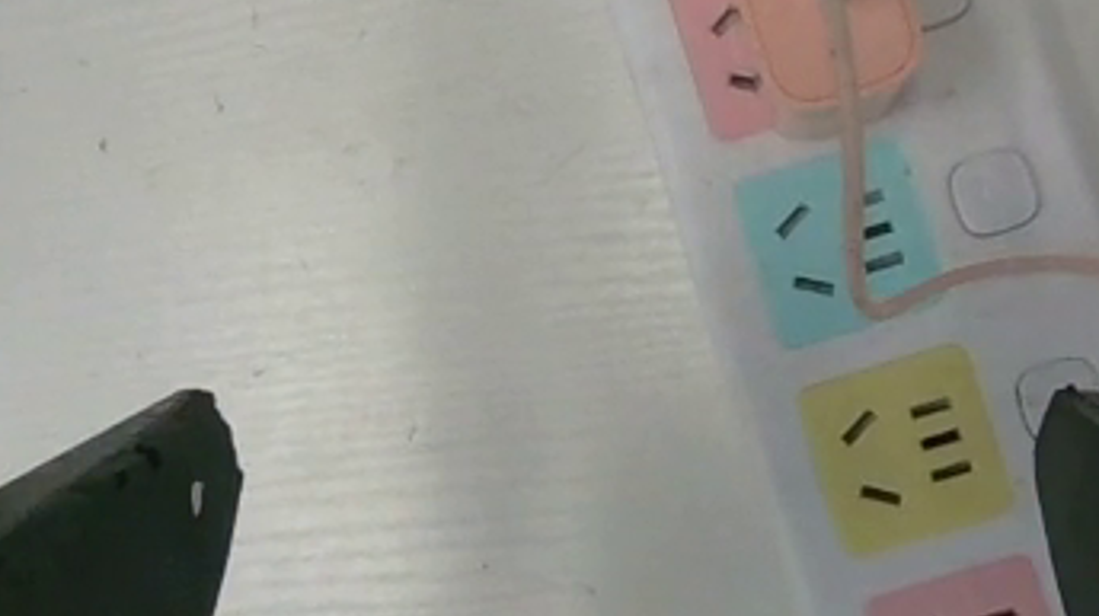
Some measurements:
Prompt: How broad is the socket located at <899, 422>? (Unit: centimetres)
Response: approximately 3.3 cm

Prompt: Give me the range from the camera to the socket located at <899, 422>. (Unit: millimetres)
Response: approximately 260 mm

